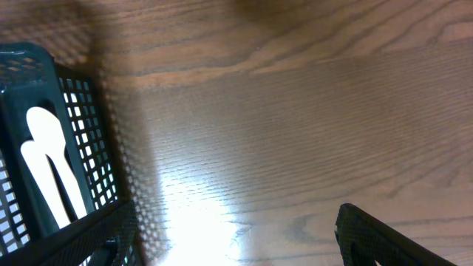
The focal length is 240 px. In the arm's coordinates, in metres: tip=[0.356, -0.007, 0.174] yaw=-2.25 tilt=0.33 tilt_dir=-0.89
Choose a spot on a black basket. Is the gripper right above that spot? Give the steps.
Black basket: pixel (40, 84)
Spot straight below the gripper: (223, 145)
Gap right in the image ≈ -0.195 m
Gap up in the image ≈ 0.066 m
Image right, in the arm's axes = (cos(yaw), sin(yaw)) = (cos(-2.25), sin(-2.25)) = (-0.628, -0.778)
Image up, in the arm's axes = (-sin(yaw), cos(yaw)) = (0.778, -0.628)
Move = gap right × image right + gap up × image up = -0.195 × (-0.628, -0.778) + 0.066 × (0.778, -0.628) = (0.174, 0.110) m
New position = tip + move = (0.356, -0.007) + (0.174, 0.110) = (0.530, 0.103) m
Distance to move = √(0.174² + 0.110²) = 0.206 m
Lined up (within 0.02 m)? 0.206 ≥ 0.02, so no
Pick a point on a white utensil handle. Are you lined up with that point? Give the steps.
White utensil handle: pixel (35, 157)
Spot straight below the gripper: (223, 145)
Gap right in the image ≈ -0.203 m
Gap up in the image ≈ -0.011 m
Image right, in the arm's axes = (cos(yaw), sin(yaw)) = (cos(-2.25), sin(-2.25)) = (-0.628, -0.778)
Image up, in the arm's axes = (-sin(yaw), cos(yaw)) = (0.778, -0.628)
Move = gap right × image right + gap up × image up = -0.203 × (-0.628, -0.778) + (-0.011) × (0.778, -0.628) = (0.119, 0.165) m
New position = tip + move = (0.356, -0.007) + (0.119, 0.165) = (0.475, 0.158) m
Distance to move = √(0.119² + 0.165²) = 0.203 m
Lined up (within 0.02 m)? 0.203 ≥ 0.02, so no
